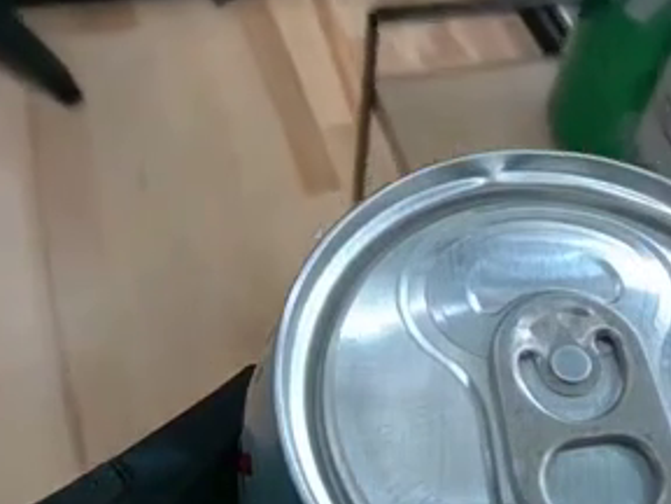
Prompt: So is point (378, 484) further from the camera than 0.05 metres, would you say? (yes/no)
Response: Yes.

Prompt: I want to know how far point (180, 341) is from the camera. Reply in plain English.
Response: It's 0.401 metres away.

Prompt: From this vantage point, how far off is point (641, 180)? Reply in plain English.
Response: Point (641, 180) sits about 0.079 metres away.

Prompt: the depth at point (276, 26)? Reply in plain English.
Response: Looks like 0.553 metres.

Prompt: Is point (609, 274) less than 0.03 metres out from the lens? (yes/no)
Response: No.

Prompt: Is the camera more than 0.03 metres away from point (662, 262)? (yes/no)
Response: Yes.

